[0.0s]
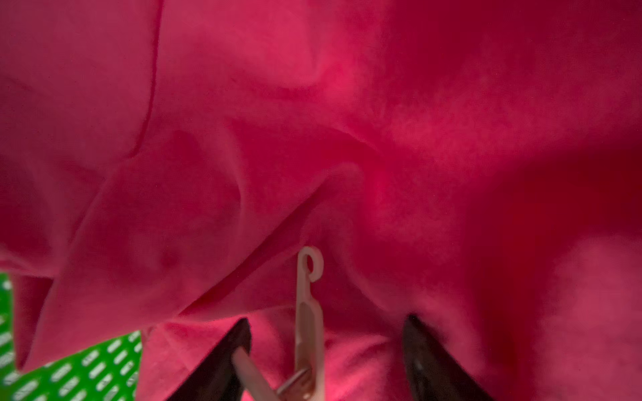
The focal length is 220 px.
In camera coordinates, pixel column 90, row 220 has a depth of 90mm.
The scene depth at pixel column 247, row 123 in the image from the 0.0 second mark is 98mm.
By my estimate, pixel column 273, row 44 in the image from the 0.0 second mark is 85mm from the camera.
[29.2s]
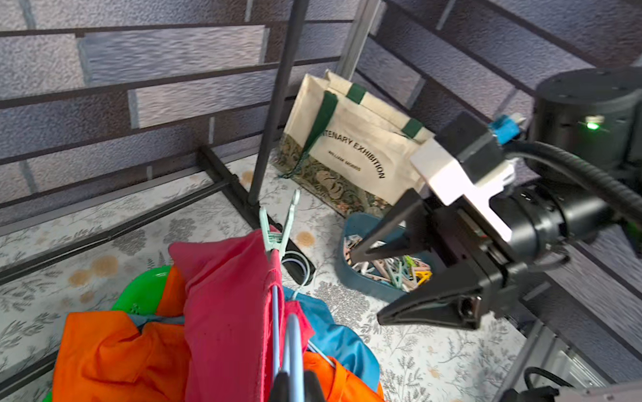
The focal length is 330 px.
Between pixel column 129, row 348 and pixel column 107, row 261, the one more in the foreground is pixel column 129, row 348.
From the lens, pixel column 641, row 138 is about 228mm away.
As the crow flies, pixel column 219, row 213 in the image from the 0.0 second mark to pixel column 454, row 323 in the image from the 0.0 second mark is 103mm.
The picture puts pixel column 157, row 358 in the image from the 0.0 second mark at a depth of 121mm.
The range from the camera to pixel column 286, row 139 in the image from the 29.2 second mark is 799mm.
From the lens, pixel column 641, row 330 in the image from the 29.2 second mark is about 678mm away.
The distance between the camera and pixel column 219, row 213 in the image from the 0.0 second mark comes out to 99mm.
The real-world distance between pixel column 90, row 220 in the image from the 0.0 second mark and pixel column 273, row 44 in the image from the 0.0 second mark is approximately 98mm.
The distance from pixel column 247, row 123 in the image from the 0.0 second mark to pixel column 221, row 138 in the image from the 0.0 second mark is 12mm.
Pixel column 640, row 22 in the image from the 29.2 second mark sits 549mm from the camera.
